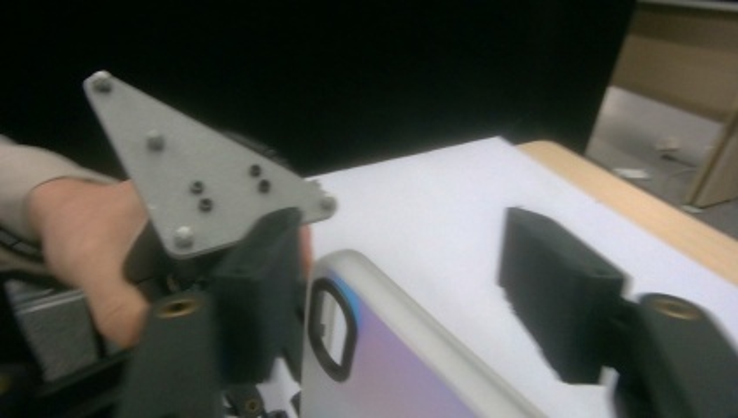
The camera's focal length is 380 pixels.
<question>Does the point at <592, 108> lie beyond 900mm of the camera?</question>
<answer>Yep</answer>
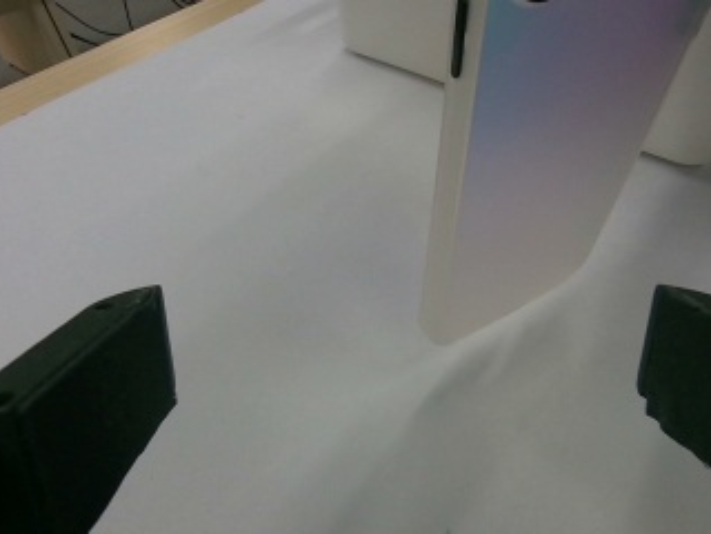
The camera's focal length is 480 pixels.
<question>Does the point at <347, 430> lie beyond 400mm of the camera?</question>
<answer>Nope</answer>
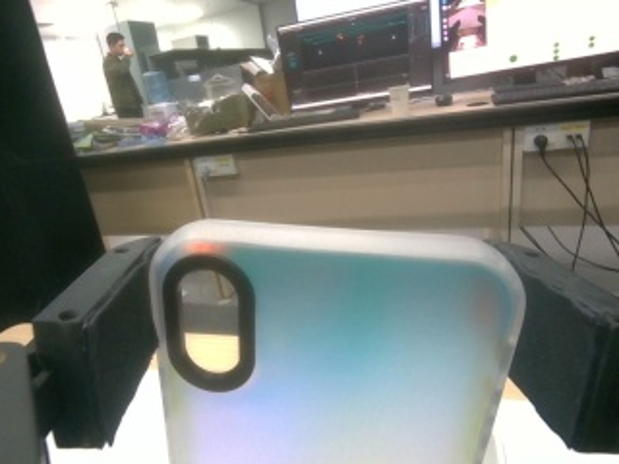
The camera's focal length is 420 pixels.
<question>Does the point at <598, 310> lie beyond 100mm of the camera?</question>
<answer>Nope</answer>
